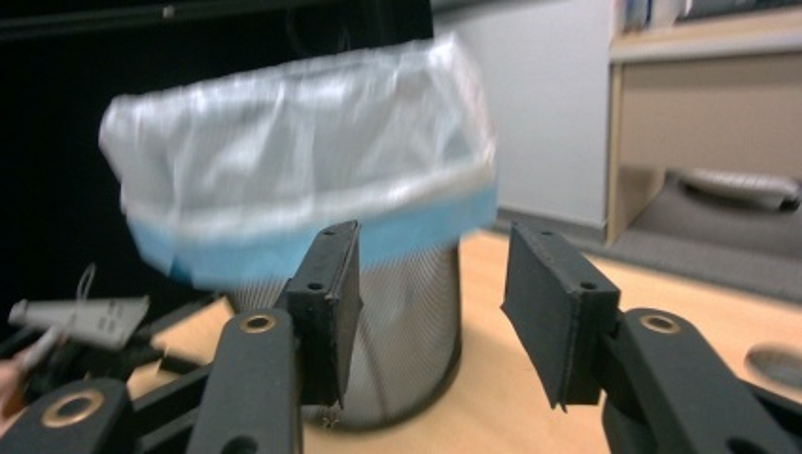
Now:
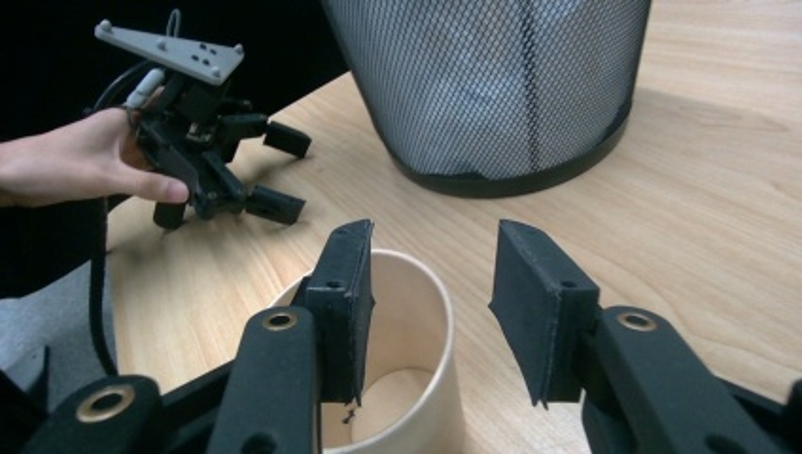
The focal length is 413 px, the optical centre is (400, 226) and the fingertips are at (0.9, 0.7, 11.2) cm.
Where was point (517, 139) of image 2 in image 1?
[369, 396]
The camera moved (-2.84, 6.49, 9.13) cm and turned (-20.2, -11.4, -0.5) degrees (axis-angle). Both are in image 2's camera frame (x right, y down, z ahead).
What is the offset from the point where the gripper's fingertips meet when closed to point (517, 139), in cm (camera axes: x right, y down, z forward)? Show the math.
Match in image 1: (369, 396)
Lens distortion: small
Corrected for the turn = (369, 396) rotated by (20.2, 11.4, 0.5) degrees = (451, 242)
Parallax in y = 242 - 139 = 103 px
Pixels from centre = 242 - 226 = 16 px
Depth = (focal length · move down - pixels from centre · move ahead) / parallax = (413 · 6.49 - 16 · 9.13) / 103 = (2680.37 - 146.08) / 103 = 2534.29 / 103 = 24.6 cm
Right of the camera = (x - centre x) · depth / focal length = (517 - 400) · 24.6 / 413 = 7.0 cm
Down from the camera = (y - centre y) · depth / focal length = (139 - 226) · 24.6 / 413 = -5.2 cm
From the fingertips = (right, down, depth) - fingertips = (7.0, -5.2, 24.6) - (0.9, 0.7, 11.2) = (6.1, -5.9, 13.4) cm
Would the fingertips close on that exact spot? no
